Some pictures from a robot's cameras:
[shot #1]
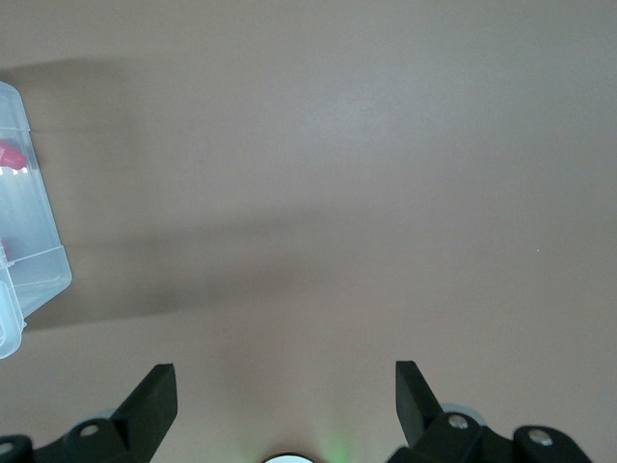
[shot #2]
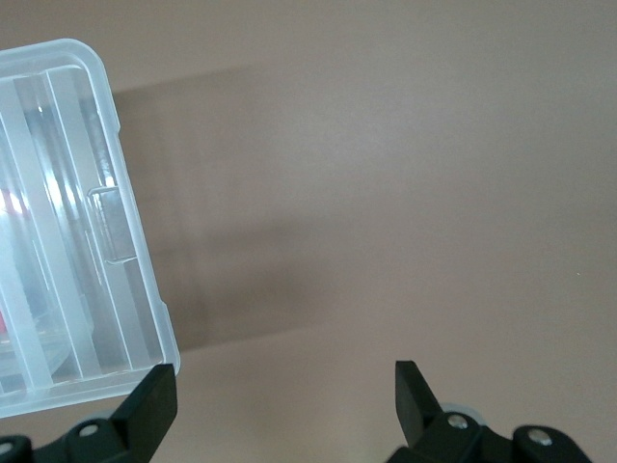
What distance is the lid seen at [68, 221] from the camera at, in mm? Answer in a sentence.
It's roughly 463 millimeters from the lens.

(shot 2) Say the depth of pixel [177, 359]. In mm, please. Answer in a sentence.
The camera is 442 millimeters from pixel [177, 359].

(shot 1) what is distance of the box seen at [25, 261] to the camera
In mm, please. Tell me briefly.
Somewhere near 619 millimeters.

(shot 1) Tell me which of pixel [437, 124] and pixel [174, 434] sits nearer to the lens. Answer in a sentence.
I'd say pixel [437, 124].

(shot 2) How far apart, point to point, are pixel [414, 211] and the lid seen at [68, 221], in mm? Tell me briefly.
Estimated: 485 millimeters.

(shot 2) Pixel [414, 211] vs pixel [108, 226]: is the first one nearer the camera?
no

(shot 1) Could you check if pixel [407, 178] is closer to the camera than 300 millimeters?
no

